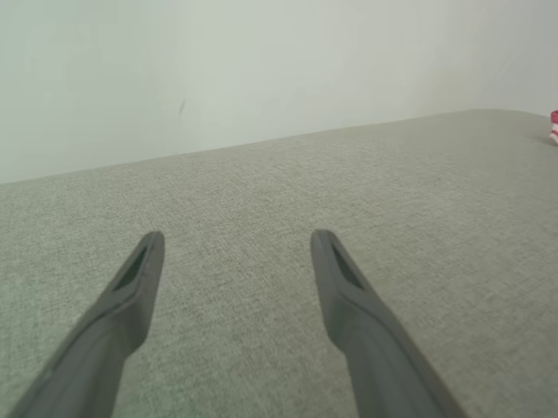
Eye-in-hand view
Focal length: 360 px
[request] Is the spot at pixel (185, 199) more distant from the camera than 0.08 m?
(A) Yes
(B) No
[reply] (A) Yes
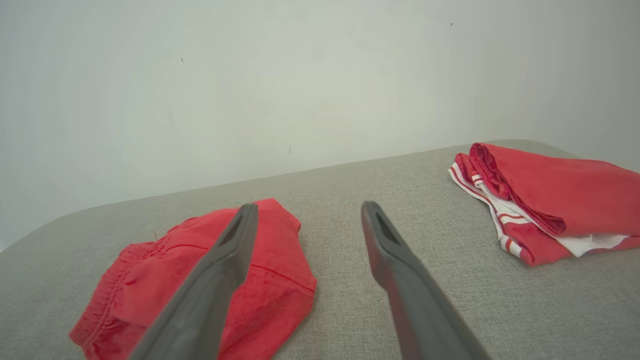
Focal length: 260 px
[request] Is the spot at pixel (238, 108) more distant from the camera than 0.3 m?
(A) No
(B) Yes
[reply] (B) Yes
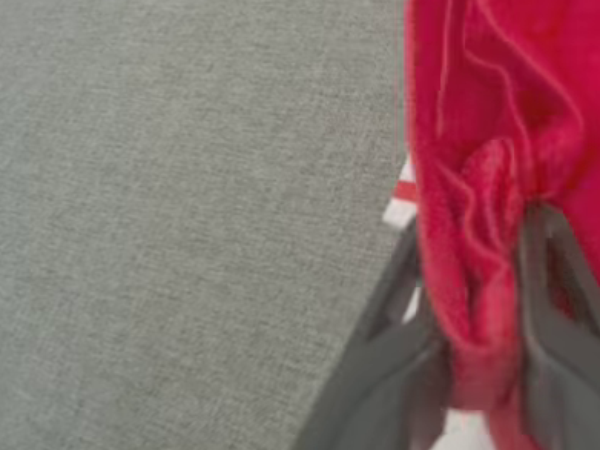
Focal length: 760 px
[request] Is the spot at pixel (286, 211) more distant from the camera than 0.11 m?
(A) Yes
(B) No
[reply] (A) Yes
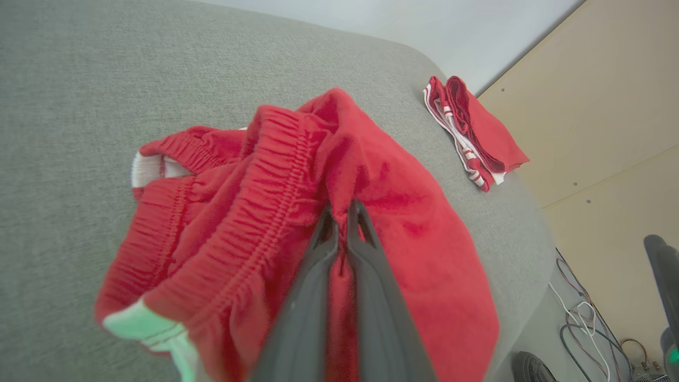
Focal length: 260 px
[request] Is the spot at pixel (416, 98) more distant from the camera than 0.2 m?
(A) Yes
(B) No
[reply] (A) Yes
